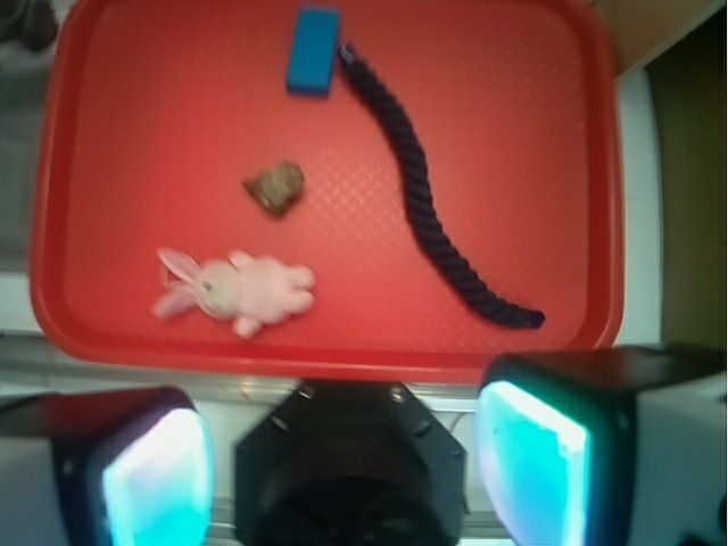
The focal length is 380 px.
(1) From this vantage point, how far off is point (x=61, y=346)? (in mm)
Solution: 258 millimetres
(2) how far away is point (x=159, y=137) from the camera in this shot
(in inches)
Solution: 10.9 inches
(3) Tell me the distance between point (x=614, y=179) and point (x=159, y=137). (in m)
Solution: 0.337 metres
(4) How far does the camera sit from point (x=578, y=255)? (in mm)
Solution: 270 millimetres
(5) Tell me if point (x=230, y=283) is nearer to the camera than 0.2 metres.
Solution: No
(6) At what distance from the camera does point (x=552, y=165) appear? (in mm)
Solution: 274 millimetres
